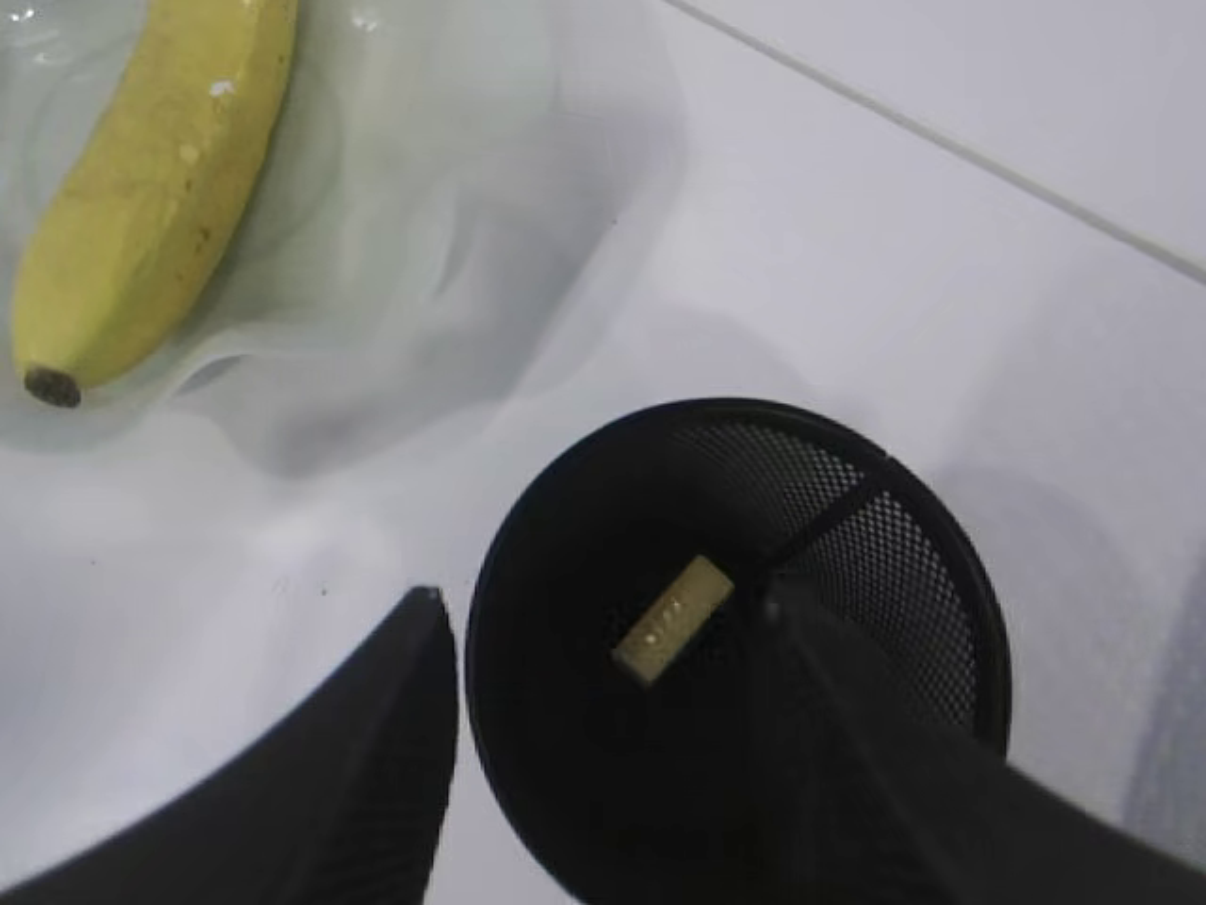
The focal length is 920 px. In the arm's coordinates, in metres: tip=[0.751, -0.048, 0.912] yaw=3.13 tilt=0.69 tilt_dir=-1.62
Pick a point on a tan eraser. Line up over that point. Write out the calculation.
Tan eraser: pixel (673, 619)
Where the gripper would land: (578, 636)
Error right in the picture: about 0.023 m
Error up in the picture: about 0.003 m
Picture right, in the arm's axes = (cos(yaw), sin(yaw)) = (cos(3.13), sin(3.13)) = (-1.000, 0.012)
Picture up, in the arm's axes = (-sin(yaw), cos(yaw)) = (-0.012, -1.000)
Move = error right * picture right + error up * picture up = 0.023 * (-1.000, 0.012) + 0.003 * (-0.012, -1.000) = (-0.023, -0.003) m
New position = tip + move = (0.751, -0.048) + (-0.023, -0.003) = (0.728, -0.051) m
Distance to move = sqrt((-0.023)^2 + (-0.003)^2) = 0.023 m
Already lined up (within 0.02 m)? 0.023 >= 0.02, so no
